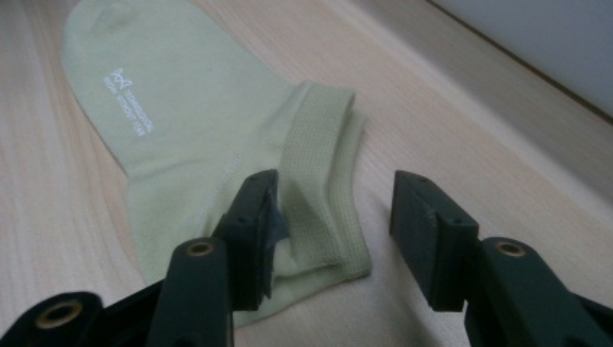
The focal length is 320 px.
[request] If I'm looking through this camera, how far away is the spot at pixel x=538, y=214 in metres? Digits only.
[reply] 0.112
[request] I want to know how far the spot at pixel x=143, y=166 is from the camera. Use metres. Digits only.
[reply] 0.132
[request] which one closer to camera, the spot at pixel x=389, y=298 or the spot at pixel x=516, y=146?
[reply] spot at pixel x=389, y=298
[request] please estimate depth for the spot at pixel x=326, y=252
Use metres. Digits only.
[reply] 0.106
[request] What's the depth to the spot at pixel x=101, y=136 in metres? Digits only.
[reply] 0.143
